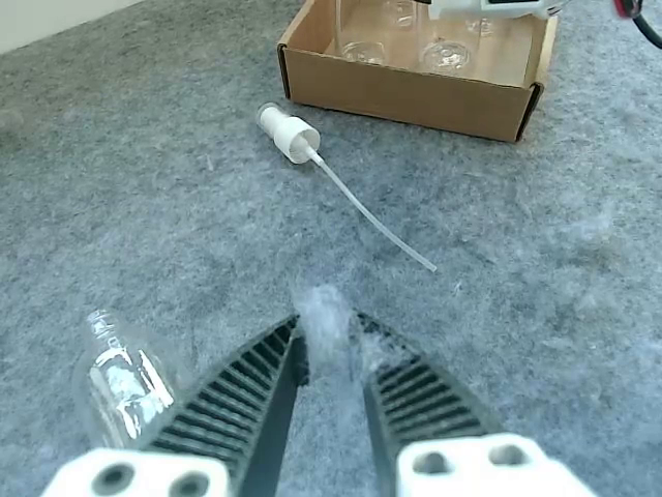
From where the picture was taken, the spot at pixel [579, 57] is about 12.6 in away.
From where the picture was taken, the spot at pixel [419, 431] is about 3.5 in away.
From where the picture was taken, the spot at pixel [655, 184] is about 9.9 in away.
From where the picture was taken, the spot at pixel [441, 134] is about 11.3 in away.
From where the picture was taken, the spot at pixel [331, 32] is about 13.6 in away.
